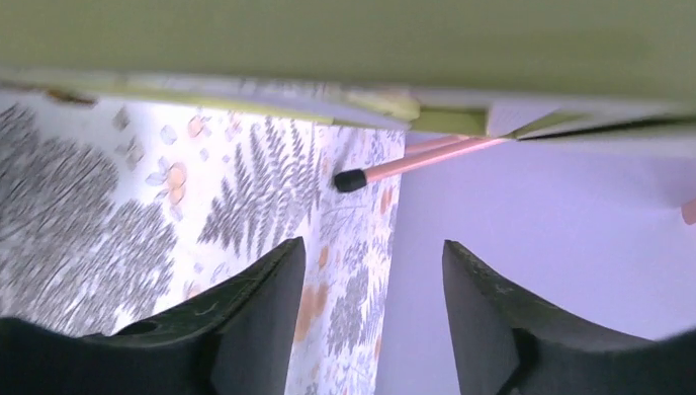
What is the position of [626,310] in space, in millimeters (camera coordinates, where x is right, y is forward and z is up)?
(429, 638, -174)

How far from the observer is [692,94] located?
0.124 ft

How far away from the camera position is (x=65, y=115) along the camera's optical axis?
0.138 m

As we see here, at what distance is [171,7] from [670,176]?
777mm

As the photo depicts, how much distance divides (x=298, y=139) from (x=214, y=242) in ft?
0.358

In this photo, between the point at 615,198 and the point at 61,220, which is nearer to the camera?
the point at 61,220

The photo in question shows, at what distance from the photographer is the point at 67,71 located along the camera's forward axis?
59 mm

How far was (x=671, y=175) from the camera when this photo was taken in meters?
0.632

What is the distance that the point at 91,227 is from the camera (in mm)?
151

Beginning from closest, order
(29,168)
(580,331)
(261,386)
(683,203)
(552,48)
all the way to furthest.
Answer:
1. (552,48)
2. (580,331)
3. (261,386)
4. (29,168)
5. (683,203)

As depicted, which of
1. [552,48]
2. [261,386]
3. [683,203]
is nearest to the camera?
[552,48]

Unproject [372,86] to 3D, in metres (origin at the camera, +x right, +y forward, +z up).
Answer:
(0.003, 0.048, 0.012)

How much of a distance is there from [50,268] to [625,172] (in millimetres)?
737

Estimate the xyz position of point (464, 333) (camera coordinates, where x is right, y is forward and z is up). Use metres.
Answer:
(0.030, 0.110, -0.035)

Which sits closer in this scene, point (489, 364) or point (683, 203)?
point (489, 364)

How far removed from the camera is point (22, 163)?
0.127 meters

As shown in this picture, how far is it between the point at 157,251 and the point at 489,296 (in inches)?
5.58

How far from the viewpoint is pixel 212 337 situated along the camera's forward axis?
0.071 meters

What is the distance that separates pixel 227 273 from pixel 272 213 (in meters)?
0.055

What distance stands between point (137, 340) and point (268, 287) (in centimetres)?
4.2

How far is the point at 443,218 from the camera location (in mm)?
721

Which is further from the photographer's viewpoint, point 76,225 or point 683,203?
point 683,203

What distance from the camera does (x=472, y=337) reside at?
10.1cm
